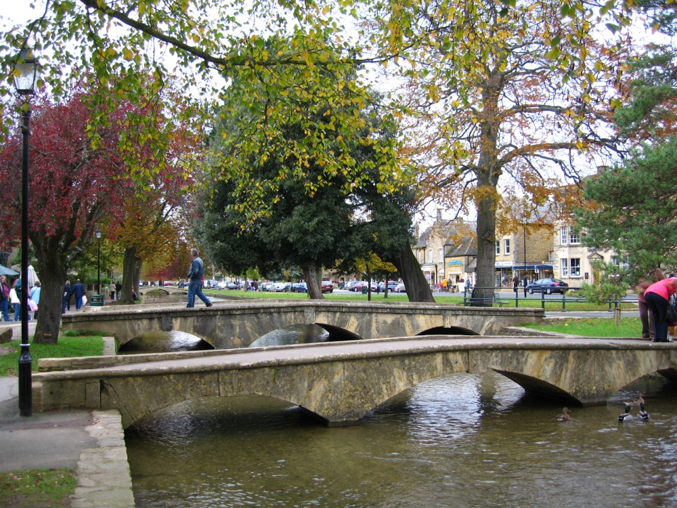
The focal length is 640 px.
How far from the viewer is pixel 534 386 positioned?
1370 cm

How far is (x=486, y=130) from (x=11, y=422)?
20.0m

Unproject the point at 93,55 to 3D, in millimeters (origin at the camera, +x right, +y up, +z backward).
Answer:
(-3551, 2874, -9336)

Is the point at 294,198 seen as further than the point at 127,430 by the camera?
Yes

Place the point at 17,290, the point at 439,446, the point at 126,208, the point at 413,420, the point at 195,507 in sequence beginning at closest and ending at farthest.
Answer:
1. the point at 195,507
2. the point at 439,446
3. the point at 413,420
4. the point at 126,208
5. the point at 17,290

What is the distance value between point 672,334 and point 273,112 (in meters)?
10.0

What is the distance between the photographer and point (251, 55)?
31.9ft

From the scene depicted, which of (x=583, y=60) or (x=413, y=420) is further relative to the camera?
(x=413, y=420)

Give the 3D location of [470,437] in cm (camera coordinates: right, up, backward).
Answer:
(216, -301, -1056)

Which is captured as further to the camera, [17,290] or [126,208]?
[17,290]

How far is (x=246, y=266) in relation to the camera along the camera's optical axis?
28.5 metres

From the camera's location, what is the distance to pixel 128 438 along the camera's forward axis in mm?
10555

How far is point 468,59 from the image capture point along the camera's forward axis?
29.6ft

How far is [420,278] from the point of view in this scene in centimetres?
2928

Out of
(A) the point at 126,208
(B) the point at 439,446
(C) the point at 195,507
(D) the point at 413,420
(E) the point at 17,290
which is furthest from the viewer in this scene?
(E) the point at 17,290

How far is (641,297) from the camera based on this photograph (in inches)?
543

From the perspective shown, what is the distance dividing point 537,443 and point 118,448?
646cm

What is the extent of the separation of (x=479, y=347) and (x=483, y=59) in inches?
205

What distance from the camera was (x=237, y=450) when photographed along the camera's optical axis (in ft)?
32.2

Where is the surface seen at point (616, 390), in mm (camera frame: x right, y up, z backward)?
(5535, -2717, -12812)

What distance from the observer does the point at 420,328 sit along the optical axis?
2173 cm

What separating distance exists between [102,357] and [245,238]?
1788 centimetres

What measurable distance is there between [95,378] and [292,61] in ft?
17.5
